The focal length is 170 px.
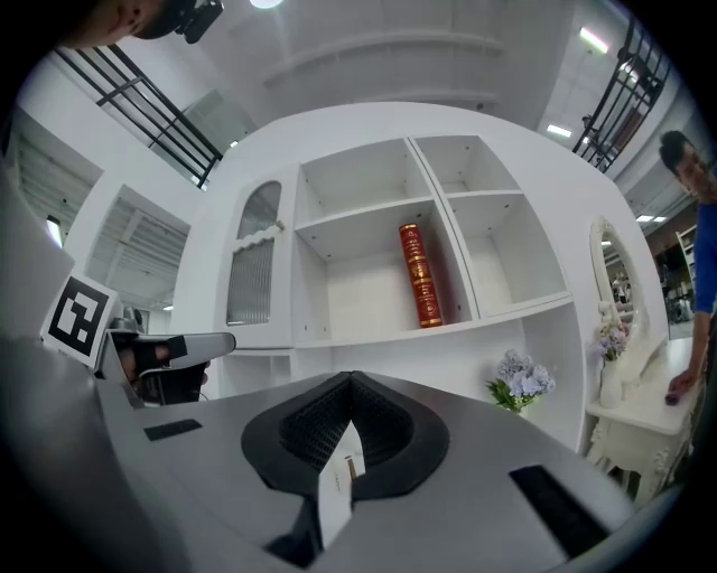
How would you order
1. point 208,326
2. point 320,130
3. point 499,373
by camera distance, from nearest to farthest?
point 499,373 → point 208,326 → point 320,130

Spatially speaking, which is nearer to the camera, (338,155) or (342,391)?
(342,391)

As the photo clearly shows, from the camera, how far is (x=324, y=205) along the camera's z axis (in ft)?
2.410

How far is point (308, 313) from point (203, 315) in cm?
82.1

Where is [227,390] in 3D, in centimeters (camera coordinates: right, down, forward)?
(-39.4, 31.5, 38.8)

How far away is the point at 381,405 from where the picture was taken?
0.241 feet

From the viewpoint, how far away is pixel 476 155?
477 millimetres

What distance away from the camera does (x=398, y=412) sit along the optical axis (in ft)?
0.207

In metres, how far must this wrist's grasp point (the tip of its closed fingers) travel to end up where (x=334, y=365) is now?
0.507

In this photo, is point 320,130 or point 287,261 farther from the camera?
point 320,130

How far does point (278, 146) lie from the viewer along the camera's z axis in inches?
44.48

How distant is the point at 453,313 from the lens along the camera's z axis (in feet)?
1.304

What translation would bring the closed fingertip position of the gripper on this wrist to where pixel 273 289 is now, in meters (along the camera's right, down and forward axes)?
(-0.204, -0.045, 0.290)

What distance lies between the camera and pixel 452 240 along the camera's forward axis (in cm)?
34.6

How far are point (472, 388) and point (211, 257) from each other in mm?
1486

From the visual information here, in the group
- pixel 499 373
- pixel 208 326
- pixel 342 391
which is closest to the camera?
pixel 342 391

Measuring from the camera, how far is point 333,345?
0.341 metres

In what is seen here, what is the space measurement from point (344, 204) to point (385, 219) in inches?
13.91

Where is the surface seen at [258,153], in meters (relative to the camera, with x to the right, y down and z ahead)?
(-0.921, -1.219, 1.185)

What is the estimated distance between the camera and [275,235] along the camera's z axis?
1.464ft

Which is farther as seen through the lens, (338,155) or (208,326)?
(208,326)

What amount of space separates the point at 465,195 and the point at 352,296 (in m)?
0.471

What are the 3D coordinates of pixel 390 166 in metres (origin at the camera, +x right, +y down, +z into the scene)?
(0.127, -0.475, 0.581)

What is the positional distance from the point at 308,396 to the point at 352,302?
52.5cm

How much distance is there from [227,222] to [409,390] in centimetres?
134.5

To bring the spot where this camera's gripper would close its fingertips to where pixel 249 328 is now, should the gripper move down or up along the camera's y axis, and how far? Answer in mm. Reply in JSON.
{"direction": "down", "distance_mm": 55}

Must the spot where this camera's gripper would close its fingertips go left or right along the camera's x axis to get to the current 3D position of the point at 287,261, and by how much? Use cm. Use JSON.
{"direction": "left", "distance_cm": 17.4}
